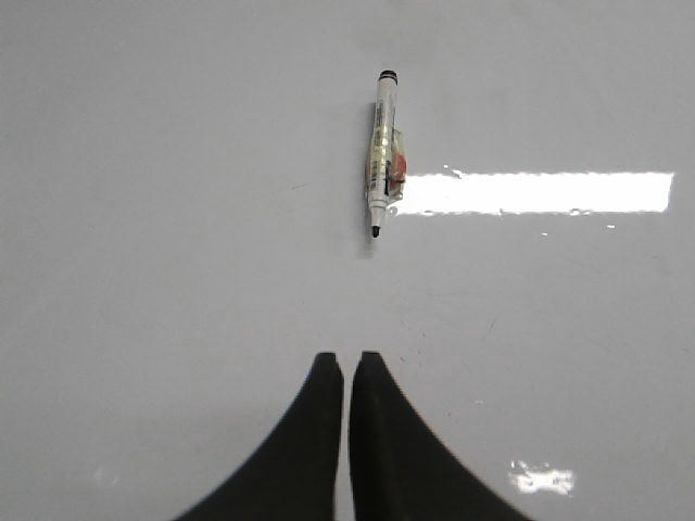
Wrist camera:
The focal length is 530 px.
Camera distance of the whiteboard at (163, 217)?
about 40.0 cm
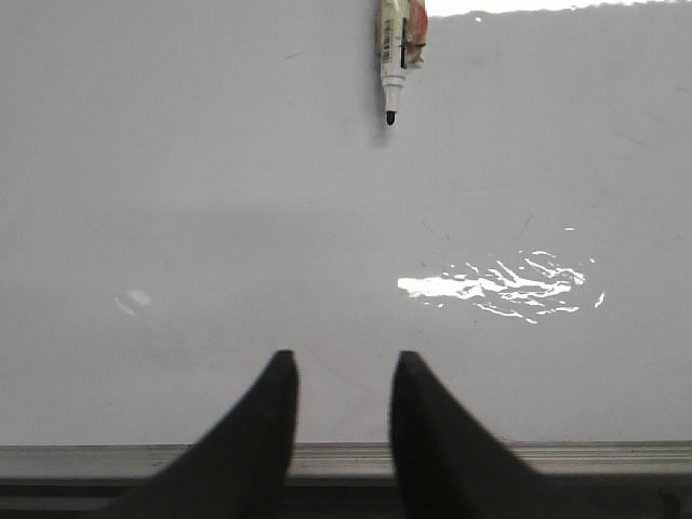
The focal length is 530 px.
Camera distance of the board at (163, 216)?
about 32.7 cm
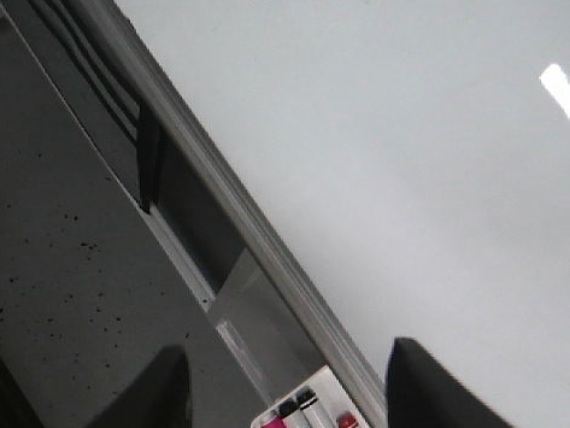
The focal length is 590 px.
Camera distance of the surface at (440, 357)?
about 29.0 cm
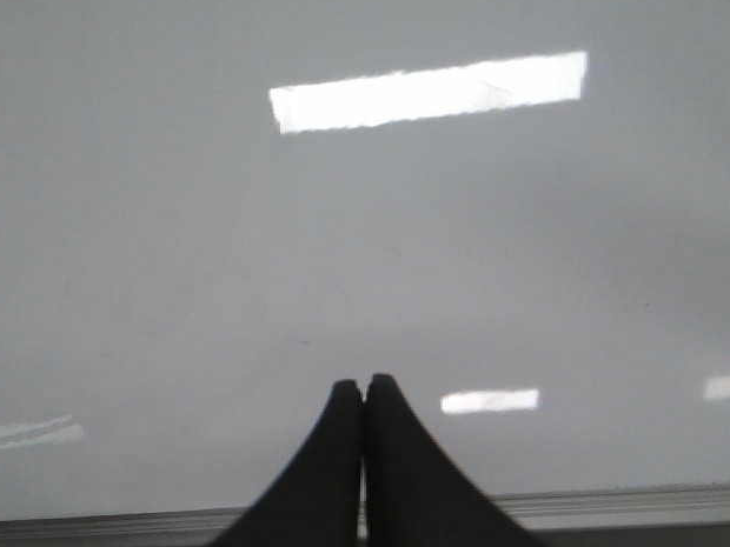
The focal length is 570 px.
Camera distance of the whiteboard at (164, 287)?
about 33.6 cm
